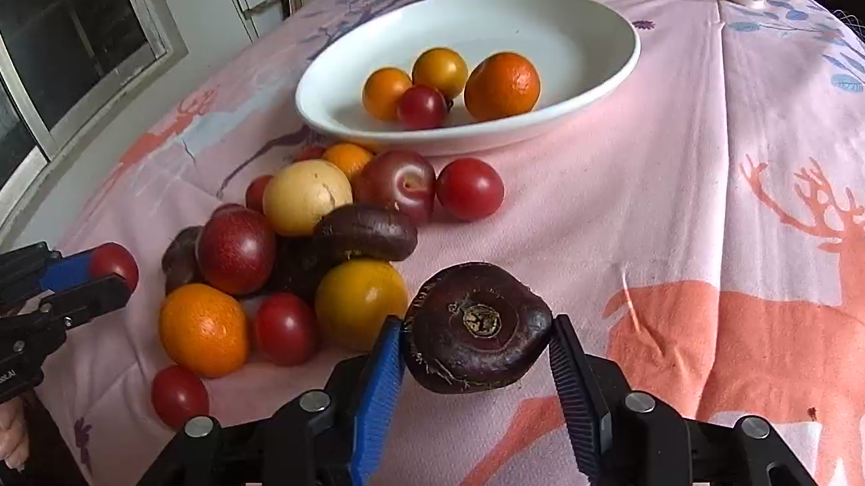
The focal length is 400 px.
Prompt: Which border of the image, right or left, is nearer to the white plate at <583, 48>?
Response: right

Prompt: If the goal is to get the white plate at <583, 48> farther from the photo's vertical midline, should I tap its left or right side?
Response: left

